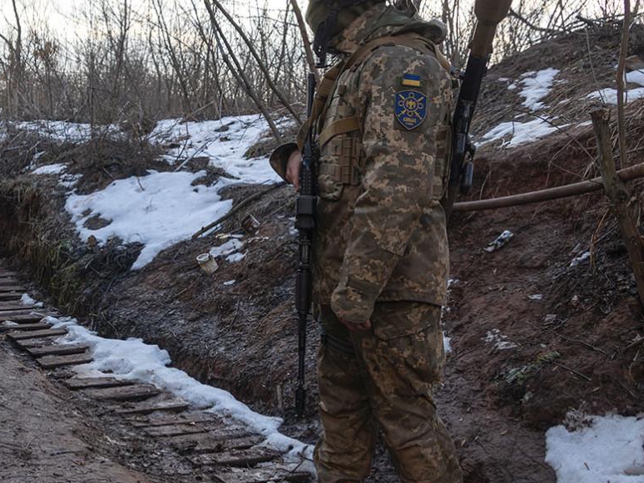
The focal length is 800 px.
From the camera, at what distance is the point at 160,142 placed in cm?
1059

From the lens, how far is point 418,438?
2.95 meters

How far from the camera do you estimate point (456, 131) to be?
312 centimetres

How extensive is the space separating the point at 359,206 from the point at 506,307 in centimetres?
201

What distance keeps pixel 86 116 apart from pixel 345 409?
33.3 ft

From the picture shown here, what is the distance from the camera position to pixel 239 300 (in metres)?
6.12

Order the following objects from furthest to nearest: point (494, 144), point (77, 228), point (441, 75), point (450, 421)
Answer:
point (77, 228) > point (494, 144) > point (450, 421) > point (441, 75)

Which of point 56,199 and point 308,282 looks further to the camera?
point 56,199

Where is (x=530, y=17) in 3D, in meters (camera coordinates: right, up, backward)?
(2.26, 2.44, -9.04)

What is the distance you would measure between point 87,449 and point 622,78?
3118mm

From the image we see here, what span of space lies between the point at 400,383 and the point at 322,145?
924mm

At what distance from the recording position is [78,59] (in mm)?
12684

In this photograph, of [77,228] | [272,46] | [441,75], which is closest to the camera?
[441,75]

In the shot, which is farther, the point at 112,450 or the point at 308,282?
the point at 112,450

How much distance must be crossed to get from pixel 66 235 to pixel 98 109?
3202mm

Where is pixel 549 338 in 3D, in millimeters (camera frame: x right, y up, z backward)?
(1102, -474, -4131)

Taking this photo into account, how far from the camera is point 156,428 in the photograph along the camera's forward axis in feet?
15.5

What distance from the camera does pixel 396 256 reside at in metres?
2.80

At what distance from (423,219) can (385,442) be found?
32.8 inches

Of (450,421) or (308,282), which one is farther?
(450,421)

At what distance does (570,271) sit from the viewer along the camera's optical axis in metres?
4.45

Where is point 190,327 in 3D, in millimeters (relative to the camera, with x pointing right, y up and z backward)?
(-1020, -662, -6173)

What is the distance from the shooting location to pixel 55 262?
8.37 metres
